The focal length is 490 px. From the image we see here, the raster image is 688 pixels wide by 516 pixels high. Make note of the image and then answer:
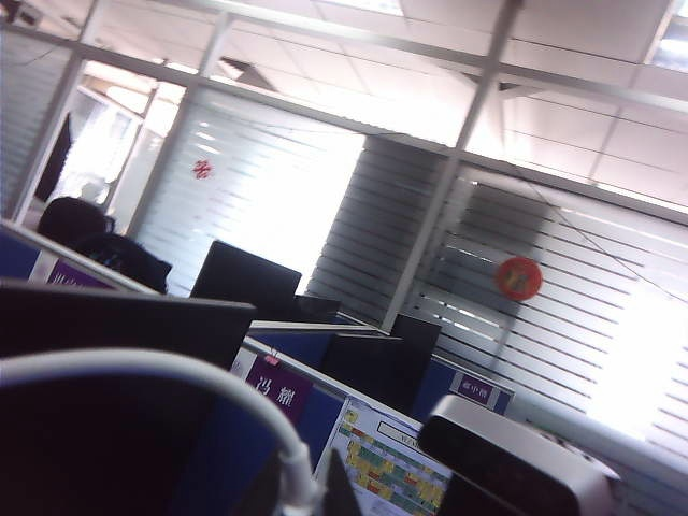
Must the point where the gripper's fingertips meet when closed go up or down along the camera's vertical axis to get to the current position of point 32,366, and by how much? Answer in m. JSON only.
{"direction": "up", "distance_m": 0.022}

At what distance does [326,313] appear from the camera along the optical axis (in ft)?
6.042

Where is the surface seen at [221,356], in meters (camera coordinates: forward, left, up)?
(0.623, 0.167, -0.124)

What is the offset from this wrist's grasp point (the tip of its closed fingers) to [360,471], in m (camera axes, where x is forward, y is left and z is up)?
(0.692, -0.021, -0.303)

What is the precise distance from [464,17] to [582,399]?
2.126 m

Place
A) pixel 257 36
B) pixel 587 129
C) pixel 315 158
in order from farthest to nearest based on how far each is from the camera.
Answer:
pixel 257 36 > pixel 587 129 > pixel 315 158

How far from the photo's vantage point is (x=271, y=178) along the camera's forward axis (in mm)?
2450

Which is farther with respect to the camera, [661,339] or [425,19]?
[425,19]

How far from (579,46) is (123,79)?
110.46 inches

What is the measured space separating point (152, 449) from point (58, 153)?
9.895 feet

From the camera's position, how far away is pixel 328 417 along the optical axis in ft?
2.680

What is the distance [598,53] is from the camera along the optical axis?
8.585 ft

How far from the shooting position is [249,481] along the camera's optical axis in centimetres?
83.9

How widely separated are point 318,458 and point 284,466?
781mm

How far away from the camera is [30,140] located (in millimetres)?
2875

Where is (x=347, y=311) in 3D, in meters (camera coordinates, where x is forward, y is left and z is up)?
(2.168, 0.024, -0.231)

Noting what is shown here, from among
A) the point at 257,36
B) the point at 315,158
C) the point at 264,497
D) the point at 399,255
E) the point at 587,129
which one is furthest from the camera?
the point at 257,36

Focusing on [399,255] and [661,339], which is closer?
[661,339]

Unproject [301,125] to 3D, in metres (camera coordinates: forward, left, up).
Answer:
(2.458, 0.260, 0.676)

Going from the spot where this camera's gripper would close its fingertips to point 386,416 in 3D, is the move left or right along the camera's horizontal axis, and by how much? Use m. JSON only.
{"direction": "right", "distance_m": 0.063}

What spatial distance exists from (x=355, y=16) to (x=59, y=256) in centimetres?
260.2

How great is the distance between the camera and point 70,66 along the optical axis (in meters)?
2.907

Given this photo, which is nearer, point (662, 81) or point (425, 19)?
point (662, 81)

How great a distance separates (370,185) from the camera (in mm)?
2247

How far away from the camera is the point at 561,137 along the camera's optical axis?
3.132 metres

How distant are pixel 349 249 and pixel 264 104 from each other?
37.02 inches

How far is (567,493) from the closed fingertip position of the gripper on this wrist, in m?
0.137
